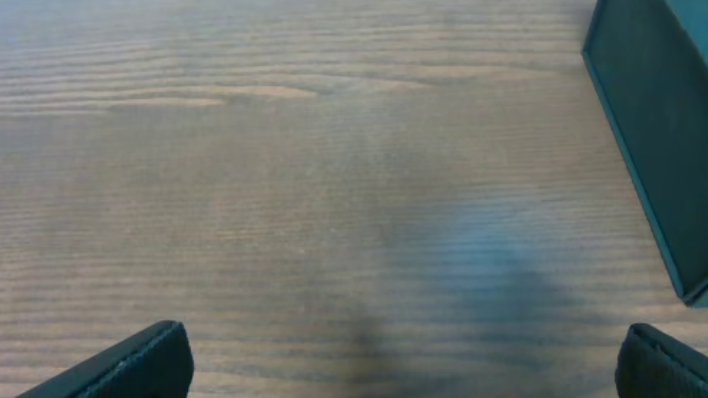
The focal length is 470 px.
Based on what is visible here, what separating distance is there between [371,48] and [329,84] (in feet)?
0.151

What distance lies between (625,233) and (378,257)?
12.5 cm

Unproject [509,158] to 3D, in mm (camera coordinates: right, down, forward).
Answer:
(89, -23, 259)

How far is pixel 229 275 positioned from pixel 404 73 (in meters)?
0.171

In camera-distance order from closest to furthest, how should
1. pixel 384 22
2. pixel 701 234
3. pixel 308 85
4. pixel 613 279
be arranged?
pixel 701 234
pixel 613 279
pixel 308 85
pixel 384 22

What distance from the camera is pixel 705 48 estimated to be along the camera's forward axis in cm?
17.4

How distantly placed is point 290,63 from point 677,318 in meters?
0.276

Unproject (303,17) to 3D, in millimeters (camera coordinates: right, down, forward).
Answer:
(-38, -141, 363)

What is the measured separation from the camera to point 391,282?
226mm

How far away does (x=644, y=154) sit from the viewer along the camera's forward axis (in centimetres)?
22.4

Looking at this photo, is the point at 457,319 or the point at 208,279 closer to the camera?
the point at 457,319

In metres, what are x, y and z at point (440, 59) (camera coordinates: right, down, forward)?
(0.060, -0.097, 0.316)

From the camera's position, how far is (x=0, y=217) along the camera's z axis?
28.0cm

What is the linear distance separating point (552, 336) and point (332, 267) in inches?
4.21

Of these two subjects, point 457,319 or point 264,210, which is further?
point 264,210

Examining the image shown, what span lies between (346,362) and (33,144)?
249mm

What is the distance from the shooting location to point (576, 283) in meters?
0.212

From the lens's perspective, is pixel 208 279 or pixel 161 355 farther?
pixel 208 279

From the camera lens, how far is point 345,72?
31.9 centimetres

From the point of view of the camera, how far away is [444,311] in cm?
21.4

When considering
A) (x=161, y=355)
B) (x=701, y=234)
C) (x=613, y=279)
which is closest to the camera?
(x=161, y=355)

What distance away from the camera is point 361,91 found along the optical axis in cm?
30.7

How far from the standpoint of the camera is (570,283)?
21.2cm
